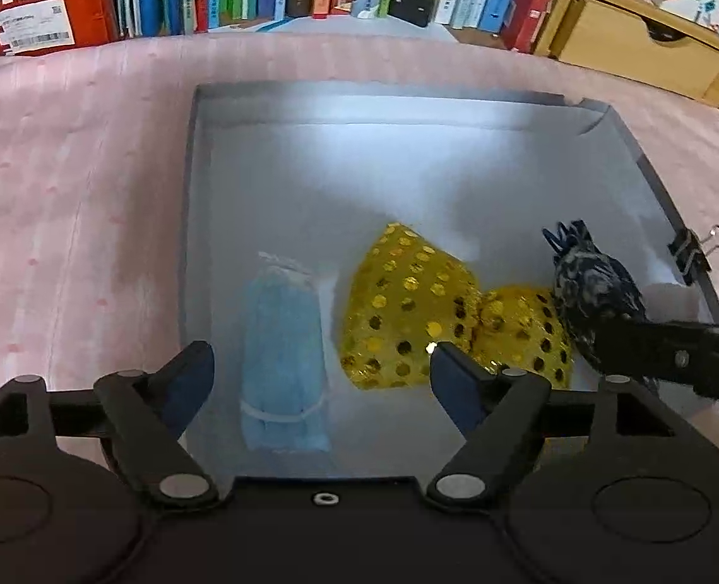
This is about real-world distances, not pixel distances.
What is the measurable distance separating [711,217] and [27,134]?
52.6cm

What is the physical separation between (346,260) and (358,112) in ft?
0.331

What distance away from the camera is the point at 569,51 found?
0.358 metres

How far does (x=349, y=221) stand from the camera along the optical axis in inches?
9.63

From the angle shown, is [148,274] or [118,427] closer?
[118,427]

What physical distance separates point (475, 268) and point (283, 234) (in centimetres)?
10.2

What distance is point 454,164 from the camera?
0.277 m

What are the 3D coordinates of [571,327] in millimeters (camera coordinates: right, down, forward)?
(91, 17, 189)

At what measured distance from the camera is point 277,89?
0.249 m

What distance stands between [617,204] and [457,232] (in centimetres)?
13.5

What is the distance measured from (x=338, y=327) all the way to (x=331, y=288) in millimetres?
21

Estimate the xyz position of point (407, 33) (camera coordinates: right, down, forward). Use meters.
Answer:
(0.045, -0.222, 0.364)

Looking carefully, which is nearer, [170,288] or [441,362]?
[441,362]

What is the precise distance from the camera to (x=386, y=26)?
1.189 feet

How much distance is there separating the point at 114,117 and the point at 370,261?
7.38 inches

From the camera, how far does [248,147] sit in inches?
10.06

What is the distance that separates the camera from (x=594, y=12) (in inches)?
12.65

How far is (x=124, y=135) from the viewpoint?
9.71 inches

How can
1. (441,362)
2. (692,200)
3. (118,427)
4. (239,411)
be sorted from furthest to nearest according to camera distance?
(692,200)
(239,411)
(441,362)
(118,427)

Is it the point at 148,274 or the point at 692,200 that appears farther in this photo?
the point at 692,200

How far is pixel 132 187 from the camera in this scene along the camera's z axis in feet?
0.758

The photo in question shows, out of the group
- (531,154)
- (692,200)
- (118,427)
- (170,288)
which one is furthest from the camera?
(692,200)

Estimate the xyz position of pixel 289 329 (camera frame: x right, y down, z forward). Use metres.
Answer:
(-0.029, 0.016, 0.193)
